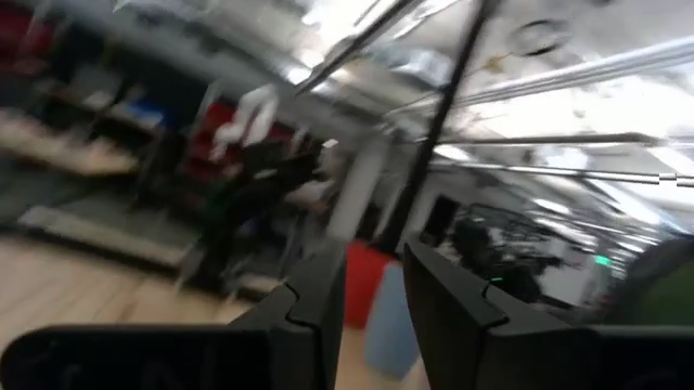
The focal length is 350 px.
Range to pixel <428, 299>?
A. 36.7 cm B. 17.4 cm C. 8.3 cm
C

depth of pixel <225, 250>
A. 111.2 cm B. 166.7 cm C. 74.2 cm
C

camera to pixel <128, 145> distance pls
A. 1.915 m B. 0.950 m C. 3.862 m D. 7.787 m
C

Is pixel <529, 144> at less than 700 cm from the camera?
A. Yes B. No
A

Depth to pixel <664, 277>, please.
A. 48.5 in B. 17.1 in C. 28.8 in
C

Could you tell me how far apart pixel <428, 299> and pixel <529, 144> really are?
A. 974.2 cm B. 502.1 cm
B

